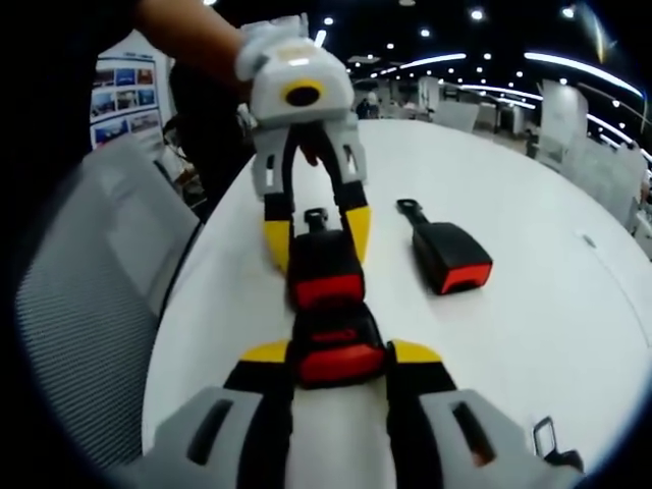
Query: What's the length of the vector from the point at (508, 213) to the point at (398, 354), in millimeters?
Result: They're about 301 mm apart.
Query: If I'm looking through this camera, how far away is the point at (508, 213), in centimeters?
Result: It's roughly 24.4 cm from the lens.
